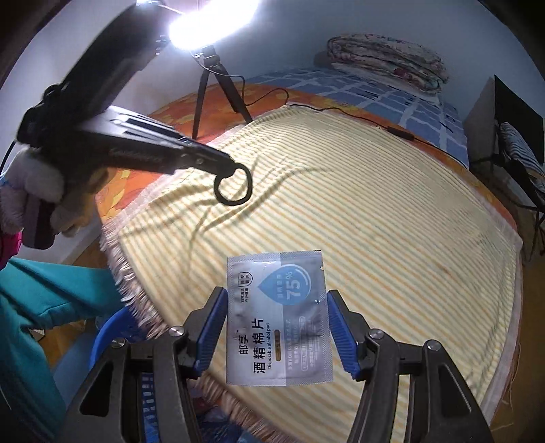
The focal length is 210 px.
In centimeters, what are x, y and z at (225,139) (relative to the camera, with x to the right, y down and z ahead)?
(-9.4, -18.9, 36.7)

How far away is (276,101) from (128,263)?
1.761 ft

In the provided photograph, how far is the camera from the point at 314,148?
327 mm

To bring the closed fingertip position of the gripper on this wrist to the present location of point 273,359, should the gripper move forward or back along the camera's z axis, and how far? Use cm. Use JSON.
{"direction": "back", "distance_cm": 2.8}

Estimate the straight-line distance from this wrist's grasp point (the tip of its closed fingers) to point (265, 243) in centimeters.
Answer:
10.6

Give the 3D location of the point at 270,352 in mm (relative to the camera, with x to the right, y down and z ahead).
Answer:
(-2, 63, 103)

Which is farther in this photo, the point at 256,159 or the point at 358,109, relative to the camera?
the point at 358,109

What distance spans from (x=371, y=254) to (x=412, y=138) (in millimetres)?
383

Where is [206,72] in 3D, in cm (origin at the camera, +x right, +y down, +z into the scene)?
(-13.2, -32.2, 29.9)

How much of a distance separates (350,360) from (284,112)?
47.7 centimetres

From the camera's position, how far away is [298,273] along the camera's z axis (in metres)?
0.118

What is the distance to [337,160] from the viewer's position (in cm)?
30.8

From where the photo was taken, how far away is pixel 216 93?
61.4cm

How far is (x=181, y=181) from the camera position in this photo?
0.298m

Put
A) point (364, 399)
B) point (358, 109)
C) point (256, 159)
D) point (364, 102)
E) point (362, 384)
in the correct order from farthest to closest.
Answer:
point (364, 102)
point (358, 109)
point (256, 159)
point (362, 384)
point (364, 399)

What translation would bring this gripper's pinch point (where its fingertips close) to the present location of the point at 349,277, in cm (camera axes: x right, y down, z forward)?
(7.7, 0.5, 7.5)

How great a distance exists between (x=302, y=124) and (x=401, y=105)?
62.1 cm

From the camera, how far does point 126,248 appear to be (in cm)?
23.4

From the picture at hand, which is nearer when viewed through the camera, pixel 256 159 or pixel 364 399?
pixel 364 399

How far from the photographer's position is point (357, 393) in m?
0.142

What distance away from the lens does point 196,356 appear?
0.219 ft

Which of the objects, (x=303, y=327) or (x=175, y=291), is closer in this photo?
(x=303, y=327)

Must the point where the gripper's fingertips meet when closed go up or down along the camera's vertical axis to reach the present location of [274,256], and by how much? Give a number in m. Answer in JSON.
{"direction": "up", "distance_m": 0.025}

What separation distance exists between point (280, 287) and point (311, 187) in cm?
19.2

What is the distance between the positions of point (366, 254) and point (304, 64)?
1354mm

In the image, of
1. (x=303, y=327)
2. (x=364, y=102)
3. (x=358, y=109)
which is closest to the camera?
(x=303, y=327)

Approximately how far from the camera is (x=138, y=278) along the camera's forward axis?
0.699 ft
